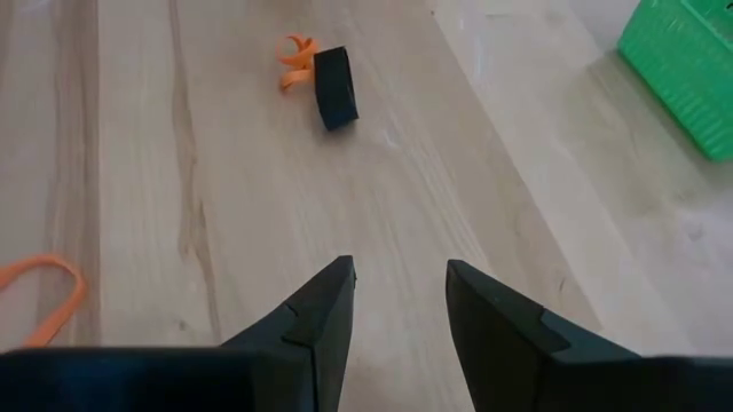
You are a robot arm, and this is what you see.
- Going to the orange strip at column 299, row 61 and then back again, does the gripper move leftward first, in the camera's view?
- Yes.
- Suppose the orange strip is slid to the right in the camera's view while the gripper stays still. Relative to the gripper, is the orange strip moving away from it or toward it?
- Toward it.
